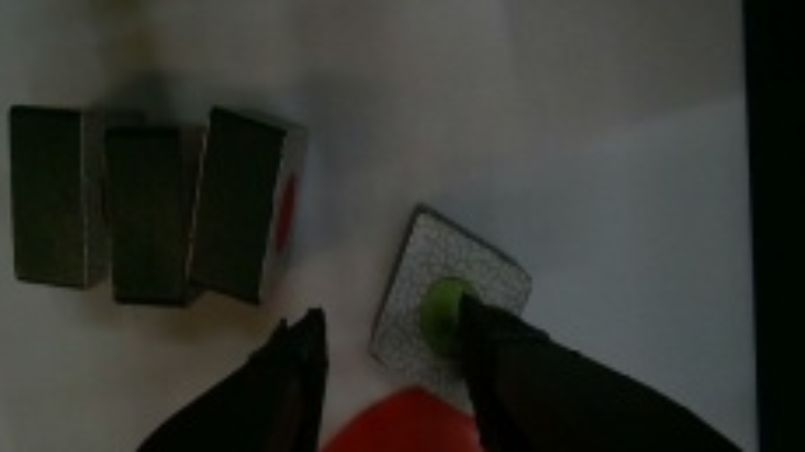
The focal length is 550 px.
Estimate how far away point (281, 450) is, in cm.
9.6
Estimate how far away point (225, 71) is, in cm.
17.8
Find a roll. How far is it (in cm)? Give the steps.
Pixel: (145, 197)
Edges: (106, 215), (190, 215)
Size in the image = 190 - 106 = 84 px
Actual size ≈ 2.4 cm
Distance from the camera = focal length · actual size / size in the image = 550 · 2.4 / 84 = 15.7 cm
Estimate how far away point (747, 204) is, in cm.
17.6
